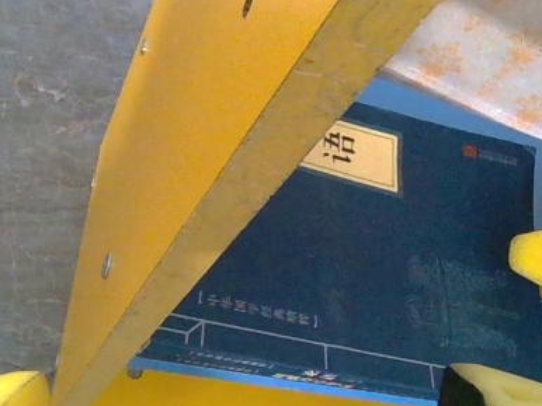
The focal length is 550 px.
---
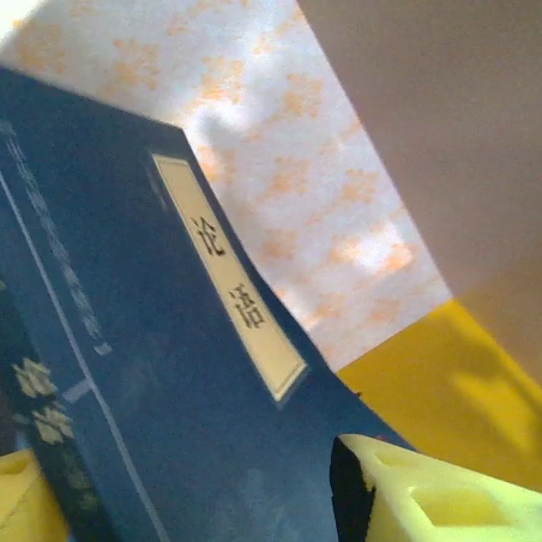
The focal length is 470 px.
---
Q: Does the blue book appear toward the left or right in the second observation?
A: left
